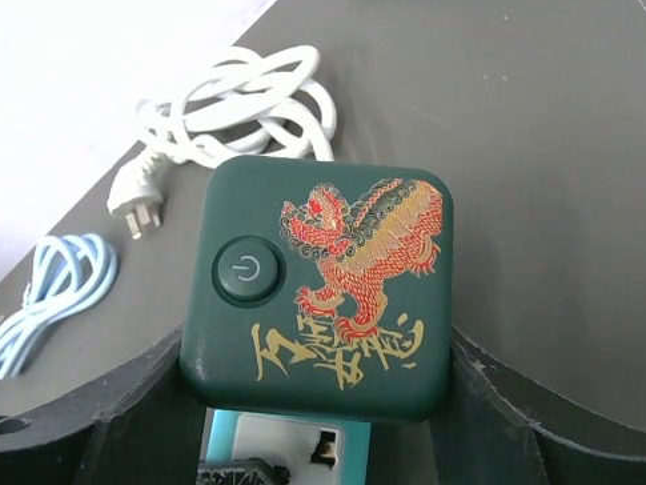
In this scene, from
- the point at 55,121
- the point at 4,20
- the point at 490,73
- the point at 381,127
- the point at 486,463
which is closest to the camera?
the point at 486,463

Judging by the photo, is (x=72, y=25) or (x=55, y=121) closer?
(x=72, y=25)

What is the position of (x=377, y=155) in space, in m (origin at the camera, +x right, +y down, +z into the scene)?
(0.024, -0.038, 0.231)

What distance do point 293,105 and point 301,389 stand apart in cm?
17.6

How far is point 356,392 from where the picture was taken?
100 mm

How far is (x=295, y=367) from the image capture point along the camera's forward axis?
0.10 m

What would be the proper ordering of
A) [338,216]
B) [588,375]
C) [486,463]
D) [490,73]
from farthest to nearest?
[490,73] → [588,375] → [338,216] → [486,463]

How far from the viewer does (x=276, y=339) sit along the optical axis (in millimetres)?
102

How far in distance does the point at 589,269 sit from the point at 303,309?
9.6 centimetres

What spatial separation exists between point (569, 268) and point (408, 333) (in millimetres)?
79

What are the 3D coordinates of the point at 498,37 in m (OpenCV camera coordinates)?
(0.070, -0.081, 0.206)

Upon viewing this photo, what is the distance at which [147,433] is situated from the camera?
8.8cm

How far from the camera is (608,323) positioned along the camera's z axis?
0.468 ft

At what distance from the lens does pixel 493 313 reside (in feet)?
0.55

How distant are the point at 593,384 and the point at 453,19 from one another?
163 mm

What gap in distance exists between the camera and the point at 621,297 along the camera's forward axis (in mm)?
143

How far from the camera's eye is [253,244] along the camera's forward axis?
106 millimetres

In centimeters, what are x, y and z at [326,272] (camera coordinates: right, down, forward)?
(0.1, 0.6, 10.6)

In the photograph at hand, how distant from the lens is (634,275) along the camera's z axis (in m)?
0.14

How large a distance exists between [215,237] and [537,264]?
0.345 feet

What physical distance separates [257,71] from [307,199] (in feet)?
0.58

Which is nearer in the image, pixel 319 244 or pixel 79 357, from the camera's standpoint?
pixel 319 244

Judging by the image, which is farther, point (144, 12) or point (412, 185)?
point (144, 12)
